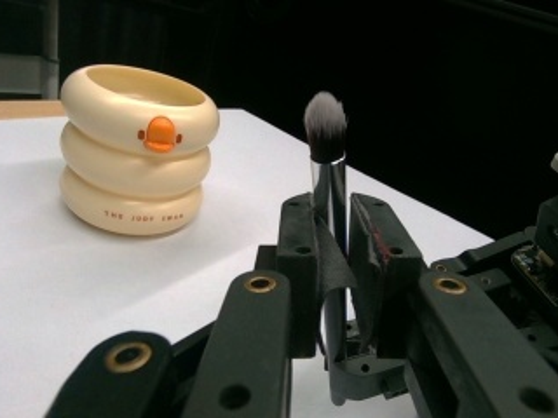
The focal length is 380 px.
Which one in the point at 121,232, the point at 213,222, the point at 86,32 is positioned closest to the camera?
the point at 121,232

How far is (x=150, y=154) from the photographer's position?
0.793 feet

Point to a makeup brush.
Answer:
[326, 164]

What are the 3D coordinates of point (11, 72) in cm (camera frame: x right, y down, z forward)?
(-99.9, -51.2, 143.7)

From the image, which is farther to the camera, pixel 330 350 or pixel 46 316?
pixel 46 316

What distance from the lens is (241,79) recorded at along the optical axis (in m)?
1.090

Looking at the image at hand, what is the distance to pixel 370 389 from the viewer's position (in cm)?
14.0

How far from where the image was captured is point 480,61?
71.2 cm

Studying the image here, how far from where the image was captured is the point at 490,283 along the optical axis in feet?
0.537

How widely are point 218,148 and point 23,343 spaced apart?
0.313m

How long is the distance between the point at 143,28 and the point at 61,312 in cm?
137.6

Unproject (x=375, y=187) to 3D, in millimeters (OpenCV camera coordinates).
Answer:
(128, -29, 496)

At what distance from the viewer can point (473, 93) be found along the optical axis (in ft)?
2.387

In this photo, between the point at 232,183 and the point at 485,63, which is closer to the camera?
the point at 232,183

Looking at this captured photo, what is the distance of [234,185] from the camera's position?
1.291 feet

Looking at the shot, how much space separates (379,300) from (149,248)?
0.225 metres

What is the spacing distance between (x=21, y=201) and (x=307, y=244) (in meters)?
0.274

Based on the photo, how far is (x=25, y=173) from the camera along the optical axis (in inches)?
12.10
